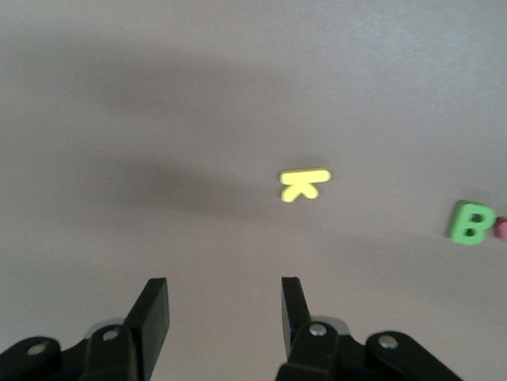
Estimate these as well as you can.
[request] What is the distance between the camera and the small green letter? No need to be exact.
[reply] 11 in
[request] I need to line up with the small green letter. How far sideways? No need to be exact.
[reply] right 7 in
